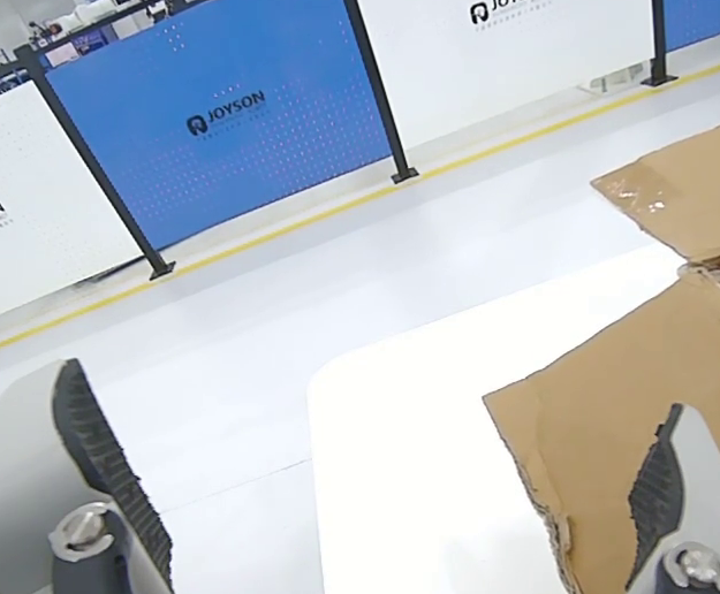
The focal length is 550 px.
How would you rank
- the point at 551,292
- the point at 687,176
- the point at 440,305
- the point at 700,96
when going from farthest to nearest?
the point at 700,96, the point at 440,305, the point at 551,292, the point at 687,176

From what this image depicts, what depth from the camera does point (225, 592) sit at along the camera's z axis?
1266 millimetres

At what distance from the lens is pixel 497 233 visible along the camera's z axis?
2.221 meters

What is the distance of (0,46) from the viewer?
612.6 centimetres

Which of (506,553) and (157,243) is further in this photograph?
(157,243)

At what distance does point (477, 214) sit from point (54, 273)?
2.225 metres

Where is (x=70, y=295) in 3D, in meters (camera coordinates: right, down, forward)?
(-1.642, -0.011, 3.205)

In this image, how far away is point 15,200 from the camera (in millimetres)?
2831

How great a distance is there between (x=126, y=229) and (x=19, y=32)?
456.4 cm

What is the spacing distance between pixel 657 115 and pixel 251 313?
6.948ft

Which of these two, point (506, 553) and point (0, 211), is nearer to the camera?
point (506, 553)

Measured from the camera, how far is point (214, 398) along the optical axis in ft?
6.380

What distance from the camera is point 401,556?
1.175 feet

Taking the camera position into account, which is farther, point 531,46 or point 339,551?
point 531,46

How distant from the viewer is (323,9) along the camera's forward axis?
2672 mm

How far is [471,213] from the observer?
2.446 metres

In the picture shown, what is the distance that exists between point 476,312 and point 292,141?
251.5 centimetres

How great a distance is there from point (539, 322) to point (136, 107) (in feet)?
8.799

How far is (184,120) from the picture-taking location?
2.792 m

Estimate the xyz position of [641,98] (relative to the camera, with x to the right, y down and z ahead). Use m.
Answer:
(1.449, -1.026, 2.927)

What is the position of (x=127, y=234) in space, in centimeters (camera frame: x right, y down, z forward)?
(-121.2, -32.4, 298.7)

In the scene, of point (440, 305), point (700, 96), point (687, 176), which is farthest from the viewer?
point (700, 96)

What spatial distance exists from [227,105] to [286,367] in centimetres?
147.4
